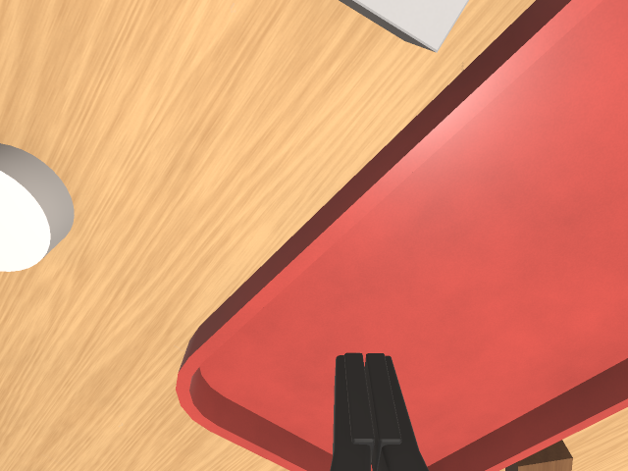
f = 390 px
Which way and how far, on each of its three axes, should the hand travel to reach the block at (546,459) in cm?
12.6cm to the right, 13.7cm down, 4.9cm forward.
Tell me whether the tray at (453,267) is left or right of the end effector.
Right.
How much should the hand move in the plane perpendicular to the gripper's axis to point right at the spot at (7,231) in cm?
13.6cm to the left, 2.5cm up.
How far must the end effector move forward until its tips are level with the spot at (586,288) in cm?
Approx. 6.6cm.
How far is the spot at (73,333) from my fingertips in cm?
Approx. 16.5cm.
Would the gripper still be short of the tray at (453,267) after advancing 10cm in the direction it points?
Nope.
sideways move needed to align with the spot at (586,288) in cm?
11.9cm to the right.
